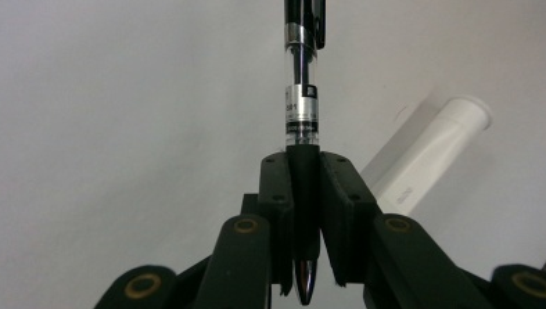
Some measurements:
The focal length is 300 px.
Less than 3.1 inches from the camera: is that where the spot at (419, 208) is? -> No
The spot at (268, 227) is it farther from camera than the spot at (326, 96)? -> No
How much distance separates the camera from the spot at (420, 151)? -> 6.2 inches
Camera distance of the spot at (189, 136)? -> 6.5 inches
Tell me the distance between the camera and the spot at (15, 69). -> 6.3 inches
